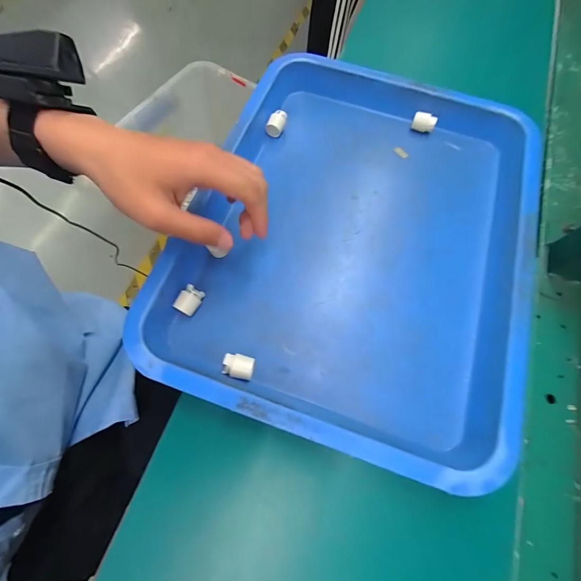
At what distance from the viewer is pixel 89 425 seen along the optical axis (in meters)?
0.349

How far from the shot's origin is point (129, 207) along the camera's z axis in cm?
23.3

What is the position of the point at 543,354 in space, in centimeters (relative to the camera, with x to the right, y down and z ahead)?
(25.1, 6.4, 31.1)

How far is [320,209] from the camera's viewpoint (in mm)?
364

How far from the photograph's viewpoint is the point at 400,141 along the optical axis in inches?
16.12

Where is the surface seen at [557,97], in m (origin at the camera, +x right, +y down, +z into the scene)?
(0.377, -0.273, 0.442)

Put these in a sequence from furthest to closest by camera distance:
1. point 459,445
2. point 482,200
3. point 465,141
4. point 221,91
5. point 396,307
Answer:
point 221,91
point 465,141
point 482,200
point 396,307
point 459,445

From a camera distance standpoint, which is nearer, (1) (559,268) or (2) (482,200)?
(1) (559,268)

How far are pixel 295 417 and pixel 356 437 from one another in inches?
1.97

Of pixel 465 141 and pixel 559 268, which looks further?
pixel 465 141

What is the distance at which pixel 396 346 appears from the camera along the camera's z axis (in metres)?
0.308

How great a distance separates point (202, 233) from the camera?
0.250m

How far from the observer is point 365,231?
1.141ft

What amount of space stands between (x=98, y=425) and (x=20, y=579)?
21.2 centimetres

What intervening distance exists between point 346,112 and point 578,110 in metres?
0.322

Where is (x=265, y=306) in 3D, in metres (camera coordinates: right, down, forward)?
(-0.025, 0.016, 0.319)

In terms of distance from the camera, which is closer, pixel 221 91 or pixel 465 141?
pixel 465 141

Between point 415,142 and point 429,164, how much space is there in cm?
4.1

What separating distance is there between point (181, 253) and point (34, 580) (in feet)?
1.410

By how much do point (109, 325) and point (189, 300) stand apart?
184 millimetres

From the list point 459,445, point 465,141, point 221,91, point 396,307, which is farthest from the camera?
point 221,91

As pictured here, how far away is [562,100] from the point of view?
44.0cm

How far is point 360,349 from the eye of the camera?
0.305 meters
